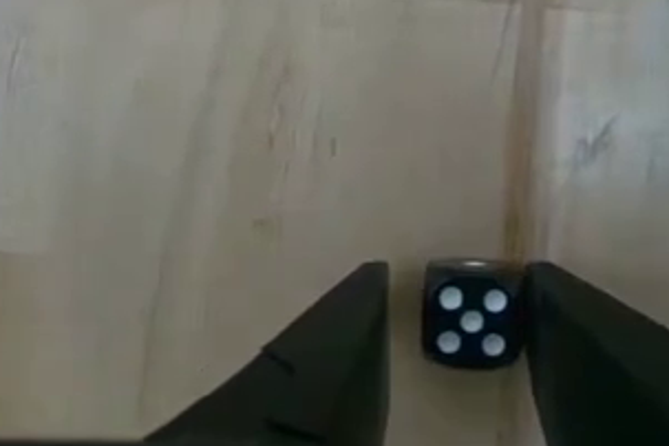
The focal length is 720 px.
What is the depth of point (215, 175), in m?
0.112
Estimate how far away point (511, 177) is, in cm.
10.9
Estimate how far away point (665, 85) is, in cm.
10.7
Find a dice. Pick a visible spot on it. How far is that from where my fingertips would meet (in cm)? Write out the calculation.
Where the fingertips would meet: pixel (463, 287), depth ≈ 11.0 cm
Dice: pixel (471, 310), depth ≈ 10.3 cm
Ahead = object depth - fingertip depth = 10.3 - 11.0 = -0.7 cm
Right of the fingertips ≈ 0.1 cm
Down from the fingertips ≈ 0.2 cm
Straight-line distance = √(ahead² + right² + down²) = √((-0.7)² + 0.1² + 0.2²) = 0.7 cm
